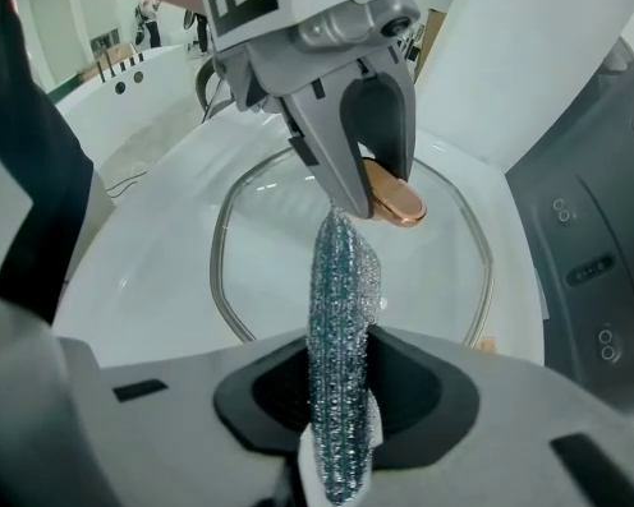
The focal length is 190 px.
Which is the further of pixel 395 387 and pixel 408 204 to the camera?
pixel 408 204

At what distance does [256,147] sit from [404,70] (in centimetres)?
20.1

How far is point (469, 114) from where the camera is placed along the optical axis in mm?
213

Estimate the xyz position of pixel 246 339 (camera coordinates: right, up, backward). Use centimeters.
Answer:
(-5.7, -6.8, -14.8)

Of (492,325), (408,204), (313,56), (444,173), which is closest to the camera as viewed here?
(313,56)

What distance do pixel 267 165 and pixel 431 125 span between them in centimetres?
29.5

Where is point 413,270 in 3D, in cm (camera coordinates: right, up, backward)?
(9.9, -1.9, -18.4)

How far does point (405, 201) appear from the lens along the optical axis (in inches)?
5.00

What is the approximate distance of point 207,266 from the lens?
0.569 ft

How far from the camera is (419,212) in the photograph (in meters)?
0.12

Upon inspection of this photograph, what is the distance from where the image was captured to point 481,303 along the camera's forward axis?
161mm

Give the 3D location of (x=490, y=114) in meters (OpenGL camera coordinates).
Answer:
(0.289, 0.234, -0.193)

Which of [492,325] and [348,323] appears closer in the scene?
[348,323]

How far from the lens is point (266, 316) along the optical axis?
0.531 ft

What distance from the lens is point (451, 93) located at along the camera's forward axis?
0.20 meters

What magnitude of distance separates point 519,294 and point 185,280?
355 mm

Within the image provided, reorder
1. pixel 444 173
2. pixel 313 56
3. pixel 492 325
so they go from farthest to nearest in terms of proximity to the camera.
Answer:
pixel 444 173
pixel 492 325
pixel 313 56

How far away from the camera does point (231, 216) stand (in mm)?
201

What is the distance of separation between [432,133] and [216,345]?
433 millimetres

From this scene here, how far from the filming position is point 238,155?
0.22 meters

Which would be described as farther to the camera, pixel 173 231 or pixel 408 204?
pixel 173 231

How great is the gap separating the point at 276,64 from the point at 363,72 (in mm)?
63
